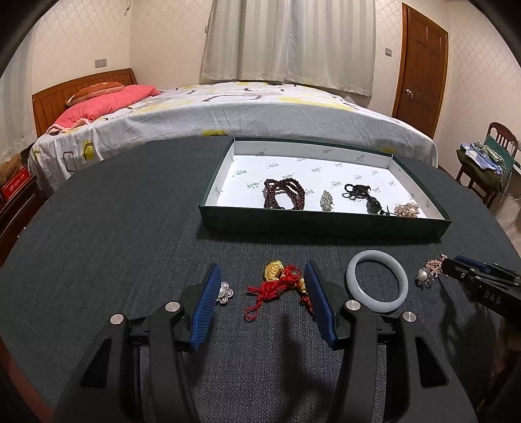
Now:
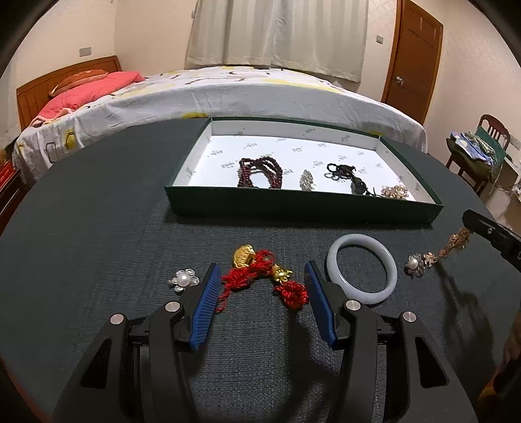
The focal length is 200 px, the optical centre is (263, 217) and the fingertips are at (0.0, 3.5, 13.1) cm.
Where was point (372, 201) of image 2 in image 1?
[386, 219]
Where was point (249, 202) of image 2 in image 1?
[276, 222]
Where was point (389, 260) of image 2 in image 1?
[401, 273]
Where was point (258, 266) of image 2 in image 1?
[287, 280]
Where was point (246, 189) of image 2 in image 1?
[274, 210]
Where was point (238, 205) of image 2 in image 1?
[266, 224]
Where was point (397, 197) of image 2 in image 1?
[408, 214]
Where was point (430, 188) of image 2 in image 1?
[440, 204]
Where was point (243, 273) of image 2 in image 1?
[274, 286]
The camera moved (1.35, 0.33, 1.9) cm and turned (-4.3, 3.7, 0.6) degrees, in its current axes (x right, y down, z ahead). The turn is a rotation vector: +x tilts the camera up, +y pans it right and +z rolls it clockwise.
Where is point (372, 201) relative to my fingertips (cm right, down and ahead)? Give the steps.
Match in image 1: (386, 219)
Lens distortion: too large to triangulate
Depth by eye ≈ 17.4 cm
Right of the camera ≈ 10.7 cm
Down from the camera ≈ -1.6 cm
Offset = (right, down, depth) - fingertips = (10.7, -1.6, 17.4) - (0.0, 3.5, 13.1) = (10.7, -5.1, 4.3) cm
Between the fingers? no
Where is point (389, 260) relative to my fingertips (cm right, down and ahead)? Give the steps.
Match in image 1: (401, 273)
Lens distortion: too large to triangulate
Depth by eye ≈ 15.3 cm
Right of the camera ≈ 11.5 cm
Down from the camera ≈ 3.9 cm
Offset = (right, down, depth) - fingertips = (11.5, 3.9, 15.3) - (0.0, 3.5, 13.1) = (11.5, 0.4, 2.2) cm
Between the fingers? no
